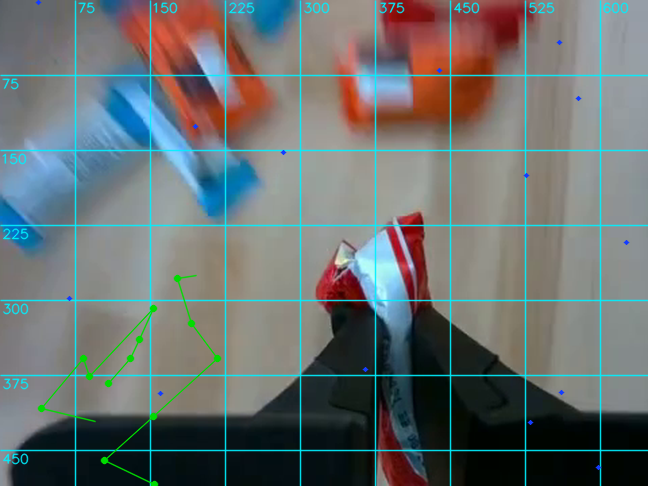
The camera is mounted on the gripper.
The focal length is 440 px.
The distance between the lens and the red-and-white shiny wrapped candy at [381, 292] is nine centimetres.
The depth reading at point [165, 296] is twenty-four centimetres.
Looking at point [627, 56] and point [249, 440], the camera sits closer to point [249, 440].
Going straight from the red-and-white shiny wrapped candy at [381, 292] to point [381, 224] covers fifteen centimetres.
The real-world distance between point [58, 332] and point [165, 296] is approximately six centimetres.
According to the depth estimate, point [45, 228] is twenty-four centimetres from the camera.
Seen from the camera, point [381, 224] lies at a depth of twenty-four centimetres.
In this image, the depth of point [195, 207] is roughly twenty-four centimetres.
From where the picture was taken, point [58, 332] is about twenty-four centimetres away.
